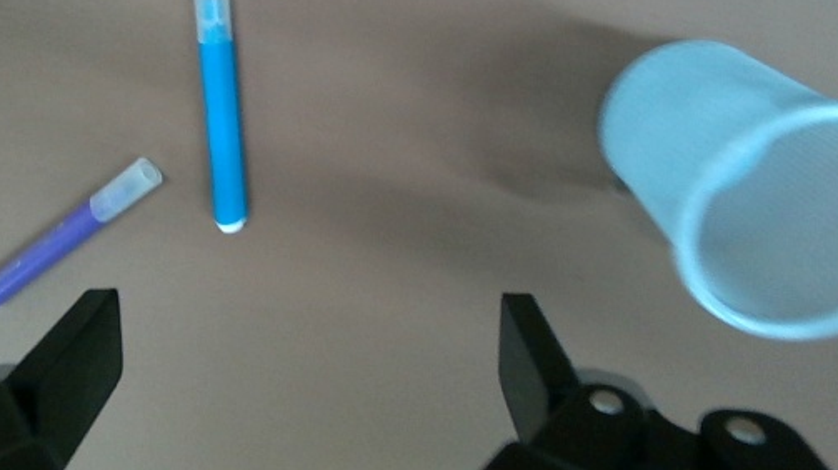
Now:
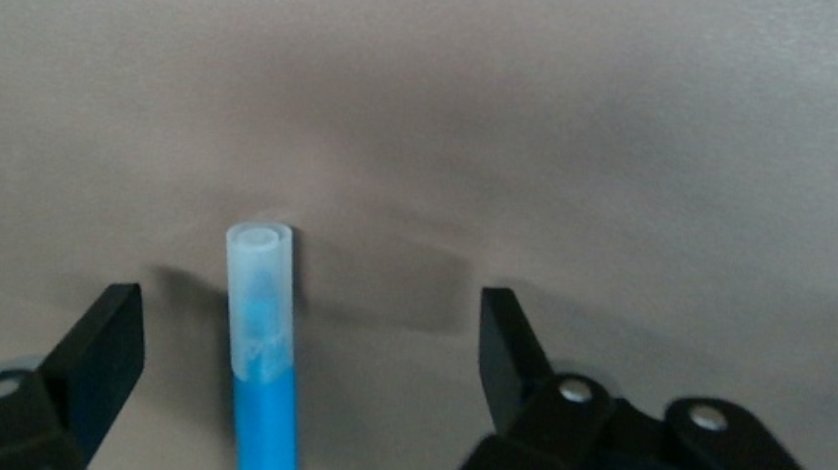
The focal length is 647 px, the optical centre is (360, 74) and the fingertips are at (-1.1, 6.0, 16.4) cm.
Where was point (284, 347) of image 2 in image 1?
[226, 27]
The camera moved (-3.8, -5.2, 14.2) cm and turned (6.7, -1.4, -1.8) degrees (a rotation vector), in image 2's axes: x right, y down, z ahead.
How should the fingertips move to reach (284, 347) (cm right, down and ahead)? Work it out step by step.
In image 1: (226, 27)
Lens distortion: small
Corrected for the turn = (226, 27) rotated by (-6.7, 1.4, 1.8) degrees = (243, 99)
Shift in y = 99 - 347 = -248 px
Pixels from centre = 99 - 74 = 25 px
Depth = (focal length * move down - pixels from centre * move ahead) / shift = (647 * (-5.2) - 25 * 14.2) / (-248) = (-3364.4 - 355) / (-248) = -3719.4 / (-248) = 15.0 cm
Right of the camera = (x - centre x) * depth / focal length = (284 - 360) * 15.0 / 647 = -1.8 cm
Down from the camera = (y - centre y) * depth / focal length = (347 - 74) * 15.0 / 647 = 6.3 cm
From the fingertips = (right, down, depth) - fingertips = (-1.8, 6.3, 15.0) - (-1.1, 6.0, 16.4) = (-0.7, 0.3, -1.4) cm
Would the fingertips close on that exact spot? yes
